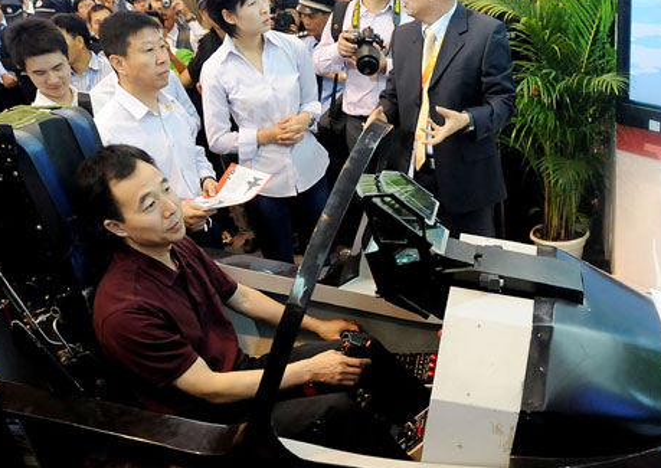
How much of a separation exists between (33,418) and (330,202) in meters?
0.99

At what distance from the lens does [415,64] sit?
8.70 ft

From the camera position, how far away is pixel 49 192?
1.74 metres

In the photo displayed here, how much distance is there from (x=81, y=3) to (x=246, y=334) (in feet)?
18.4

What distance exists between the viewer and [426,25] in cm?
260

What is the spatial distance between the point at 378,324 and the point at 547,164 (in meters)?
1.60

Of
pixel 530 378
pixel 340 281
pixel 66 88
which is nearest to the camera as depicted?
pixel 530 378

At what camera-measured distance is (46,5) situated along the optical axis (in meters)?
8.19

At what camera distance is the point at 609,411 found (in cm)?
129

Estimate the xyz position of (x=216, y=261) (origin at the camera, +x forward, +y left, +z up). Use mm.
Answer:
(2362, 444, -107)

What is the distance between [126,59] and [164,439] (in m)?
1.56

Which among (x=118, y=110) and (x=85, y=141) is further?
(x=118, y=110)

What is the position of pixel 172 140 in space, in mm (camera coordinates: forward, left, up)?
(2533, 663, 395)

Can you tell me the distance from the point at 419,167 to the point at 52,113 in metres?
1.52

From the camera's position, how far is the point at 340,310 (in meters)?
2.21

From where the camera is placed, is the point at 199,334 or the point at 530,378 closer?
the point at 530,378

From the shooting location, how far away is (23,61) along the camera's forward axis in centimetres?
299

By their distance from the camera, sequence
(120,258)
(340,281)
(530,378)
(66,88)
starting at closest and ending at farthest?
(530,378) < (120,258) < (340,281) < (66,88)

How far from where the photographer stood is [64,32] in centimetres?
373

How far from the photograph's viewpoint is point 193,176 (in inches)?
103

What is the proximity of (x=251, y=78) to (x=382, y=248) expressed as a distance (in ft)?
4.92

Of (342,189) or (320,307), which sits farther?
(320,307)

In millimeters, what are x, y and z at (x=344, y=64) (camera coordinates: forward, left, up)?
(3358, -84, 967)
